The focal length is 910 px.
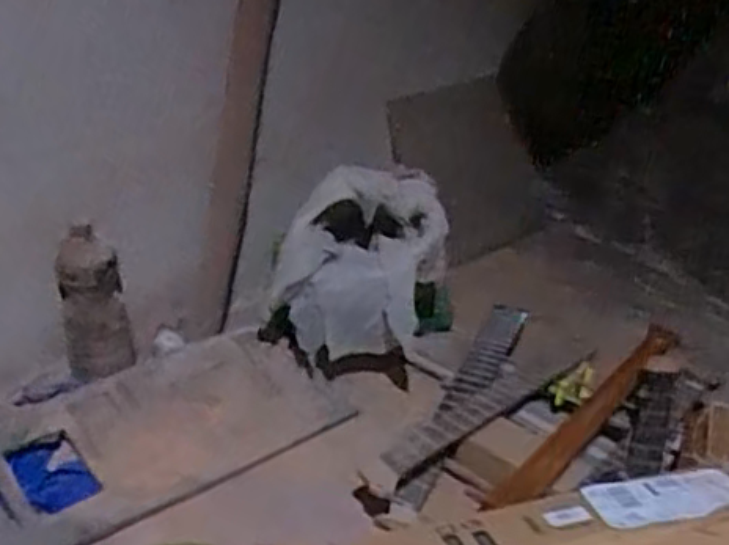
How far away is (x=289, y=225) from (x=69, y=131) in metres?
0.36

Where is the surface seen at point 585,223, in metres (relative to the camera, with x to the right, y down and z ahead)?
(0.494, -0.109, 2.008)

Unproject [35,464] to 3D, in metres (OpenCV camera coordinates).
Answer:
(-0.481, 0.281, 1.347)

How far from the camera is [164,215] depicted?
1.63 meters

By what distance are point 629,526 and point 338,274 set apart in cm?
75.2

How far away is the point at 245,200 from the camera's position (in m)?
1.55

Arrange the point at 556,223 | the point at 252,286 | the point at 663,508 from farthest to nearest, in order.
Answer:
the point at 556,223, the point at 252,286, the point at 663,508

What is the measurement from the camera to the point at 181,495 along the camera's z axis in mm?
1309

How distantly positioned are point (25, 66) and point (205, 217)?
375mm

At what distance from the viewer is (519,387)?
1494 millimetres

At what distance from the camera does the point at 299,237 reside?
4.906 ft

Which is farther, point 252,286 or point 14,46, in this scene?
point 252,286

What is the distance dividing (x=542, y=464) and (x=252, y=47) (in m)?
0.82

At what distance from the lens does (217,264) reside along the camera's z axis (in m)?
1.59

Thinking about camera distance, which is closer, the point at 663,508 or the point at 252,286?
the point at 663,508

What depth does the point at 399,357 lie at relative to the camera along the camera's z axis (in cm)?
154.8

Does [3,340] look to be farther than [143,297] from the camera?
No

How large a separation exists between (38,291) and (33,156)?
207mm

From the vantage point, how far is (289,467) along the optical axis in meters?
1.37

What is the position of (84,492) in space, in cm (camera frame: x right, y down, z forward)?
(-40.1, 31.5, 131.3)

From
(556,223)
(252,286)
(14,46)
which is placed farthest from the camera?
(556,223)

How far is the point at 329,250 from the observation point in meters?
1.46

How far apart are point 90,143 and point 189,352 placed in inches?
15.04
